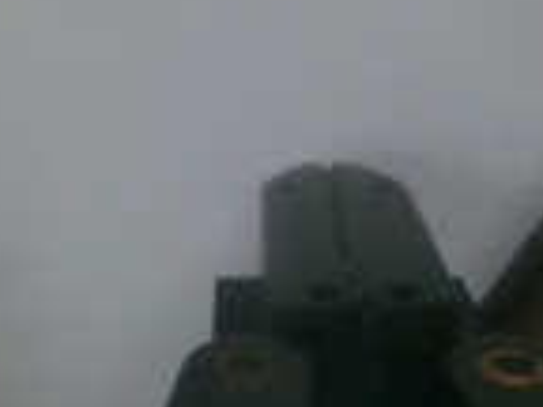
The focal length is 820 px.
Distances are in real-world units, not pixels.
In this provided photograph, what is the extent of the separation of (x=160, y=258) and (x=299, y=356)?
5.2 centimetres

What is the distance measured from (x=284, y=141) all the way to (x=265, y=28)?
0.019m

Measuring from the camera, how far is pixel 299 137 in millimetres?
121

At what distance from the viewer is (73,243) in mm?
124

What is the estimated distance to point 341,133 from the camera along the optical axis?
0.393ft

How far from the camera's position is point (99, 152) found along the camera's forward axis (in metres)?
0.126

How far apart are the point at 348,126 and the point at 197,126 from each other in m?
0.023

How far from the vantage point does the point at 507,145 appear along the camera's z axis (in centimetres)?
11.5

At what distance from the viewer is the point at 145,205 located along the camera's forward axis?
0.404ft

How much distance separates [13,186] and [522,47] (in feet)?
0.261

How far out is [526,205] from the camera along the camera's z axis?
0.113 metres

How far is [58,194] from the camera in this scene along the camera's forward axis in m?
0.126

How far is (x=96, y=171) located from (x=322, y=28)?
4.1cm

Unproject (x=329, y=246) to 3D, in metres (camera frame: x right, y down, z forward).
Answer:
(0.006, 0.004, 0.086)

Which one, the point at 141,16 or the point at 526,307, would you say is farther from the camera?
the point at 141,16

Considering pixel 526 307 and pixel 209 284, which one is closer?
pixel 526 307

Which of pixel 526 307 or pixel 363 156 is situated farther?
pixel 363 156

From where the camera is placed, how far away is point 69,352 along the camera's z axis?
4.71 inches

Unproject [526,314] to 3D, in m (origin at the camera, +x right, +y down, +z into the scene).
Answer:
(0.027, 0.012, 0.088)

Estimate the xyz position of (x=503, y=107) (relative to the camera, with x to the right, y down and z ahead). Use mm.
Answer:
(33, -14, 116)
